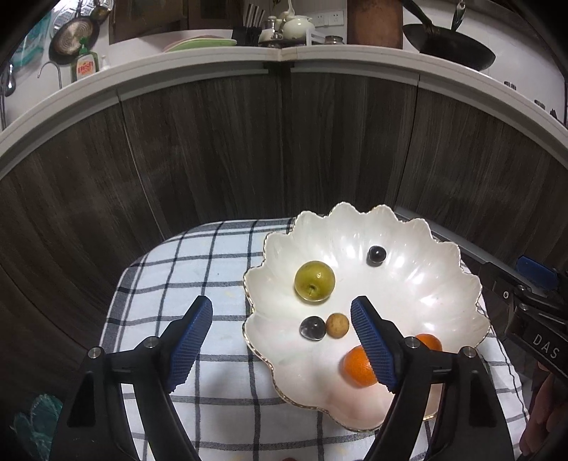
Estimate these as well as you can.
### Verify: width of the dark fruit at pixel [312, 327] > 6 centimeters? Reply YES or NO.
NO

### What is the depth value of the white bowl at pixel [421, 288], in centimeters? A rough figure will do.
About 25 centimeters

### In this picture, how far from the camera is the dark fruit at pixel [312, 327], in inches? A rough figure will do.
About 8 inches

